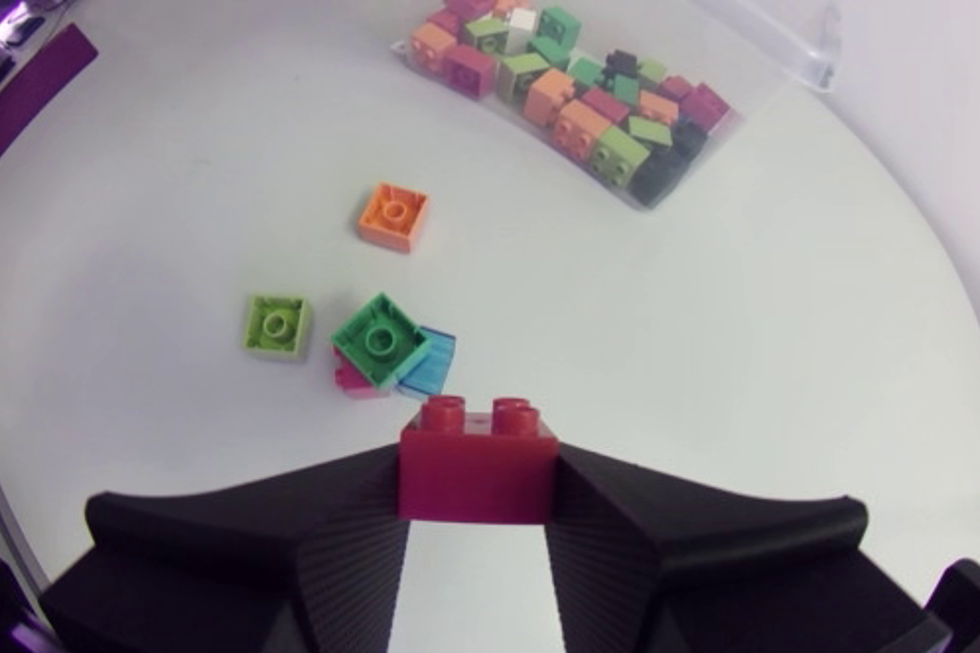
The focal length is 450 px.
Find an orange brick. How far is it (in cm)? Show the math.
Location: (393, 216)
Edge pixels: (365, 207), (420, 225)
Size in the image = sqrt((420 - 365)**2 + (225 - 207)**2) = 58 px
Real size ~ 3.4 cm
Distance = focal length * real size / size in the image = 450 * 3.4 / 58 = 26.4 cm
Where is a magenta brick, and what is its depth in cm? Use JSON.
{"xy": [468, 66], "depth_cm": 27.4}
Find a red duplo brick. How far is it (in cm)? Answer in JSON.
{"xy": [476, 456], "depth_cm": 8.4}
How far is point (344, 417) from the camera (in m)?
0.230
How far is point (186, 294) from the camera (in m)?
0.240
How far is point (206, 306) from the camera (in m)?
0.240
